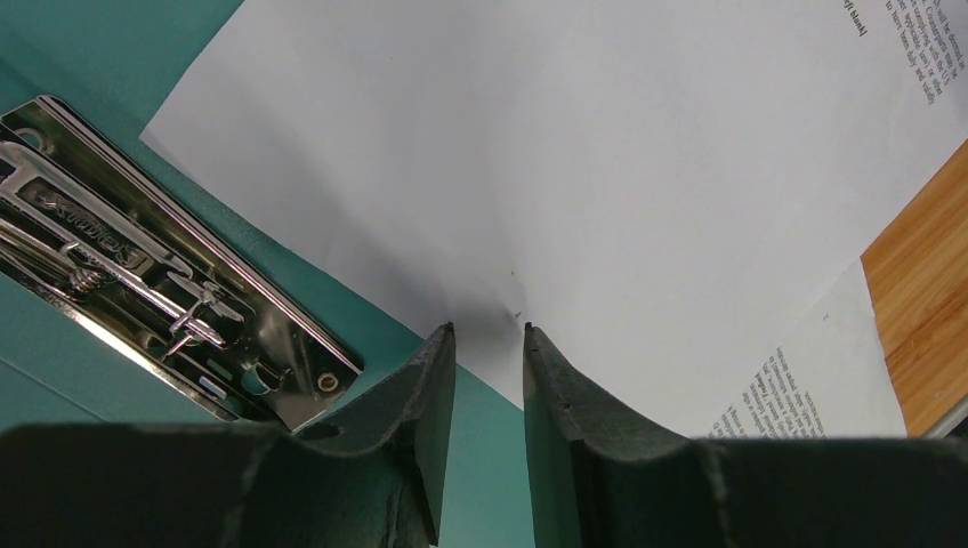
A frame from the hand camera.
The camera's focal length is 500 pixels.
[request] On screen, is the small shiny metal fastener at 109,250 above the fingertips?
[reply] yes
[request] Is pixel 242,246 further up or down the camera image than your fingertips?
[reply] up
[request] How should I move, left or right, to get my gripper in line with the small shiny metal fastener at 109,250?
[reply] left
